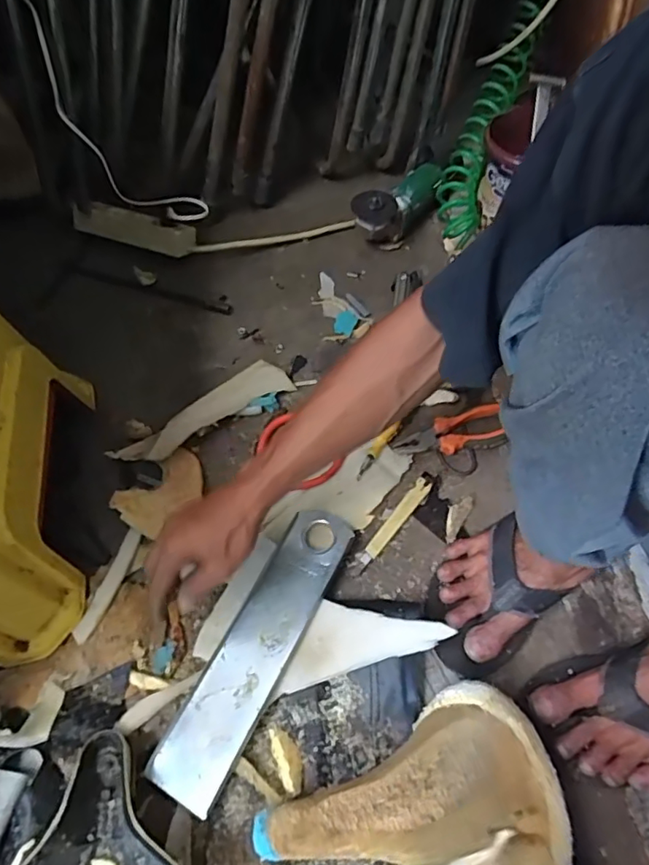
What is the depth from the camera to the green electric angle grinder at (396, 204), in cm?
89.8
